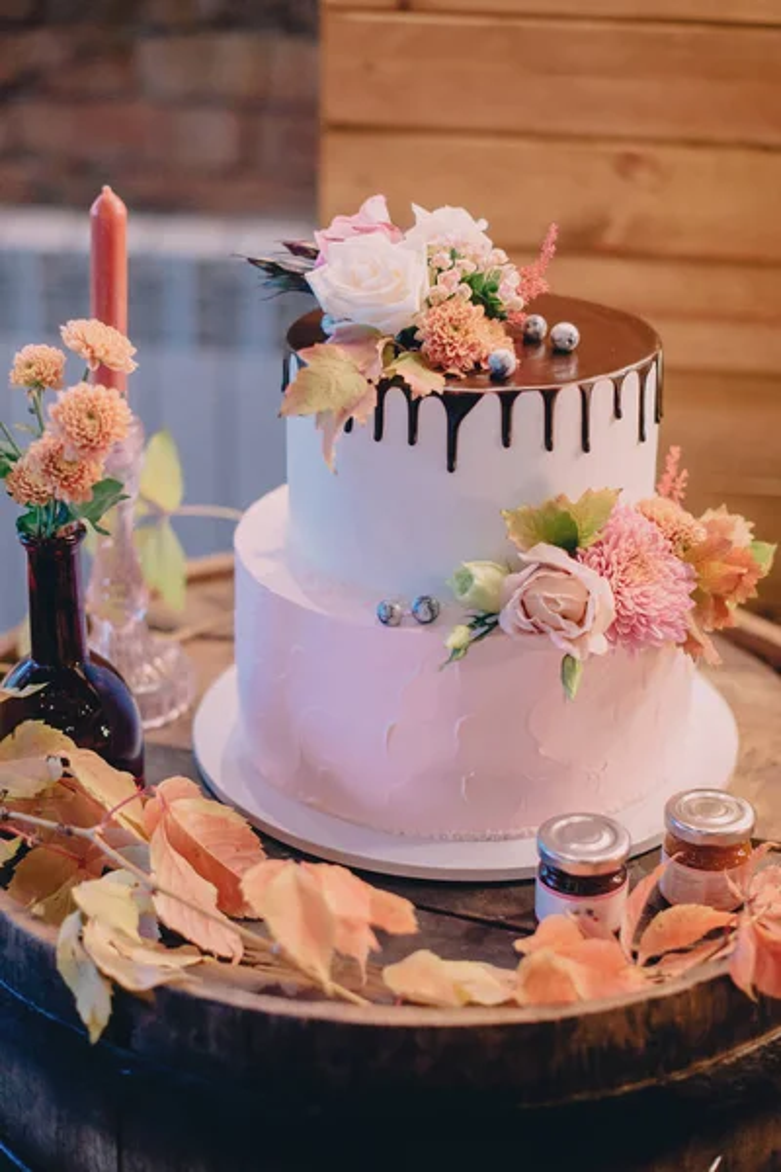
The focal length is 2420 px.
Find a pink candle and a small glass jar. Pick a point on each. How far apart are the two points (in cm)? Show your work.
Pink candle: at (110, 270), depth: about 130.2 cm
Small glass jar: at (705, 848), depth: about 118.9 cm
Offset in the image plane: about 42.8 cm
Depth offset = 130.2 - 118.9 = 11.3 cm
Total distance = sqrt(offset in the image plane^2 + depth offset^2) = sqrt(42.8^2 + 11.3^2) = 44.3 cm
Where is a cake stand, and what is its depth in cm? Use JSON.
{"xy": [432, 854], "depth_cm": 125.6}
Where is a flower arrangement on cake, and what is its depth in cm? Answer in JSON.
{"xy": [616, 577], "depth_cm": 120.8}
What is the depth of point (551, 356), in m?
1.251
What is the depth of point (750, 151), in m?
1.715
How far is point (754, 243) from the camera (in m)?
1.744
